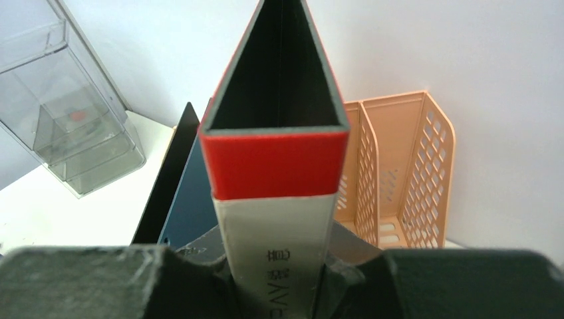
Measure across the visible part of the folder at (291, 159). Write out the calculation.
Actual span ≈ 2.3 cm
Endpoints: (205, 159), (343, 159)
Apparent span = 343 - 205 = 138 px
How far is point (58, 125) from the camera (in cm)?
60.4
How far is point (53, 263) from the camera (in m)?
0.033
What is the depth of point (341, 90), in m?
0.433
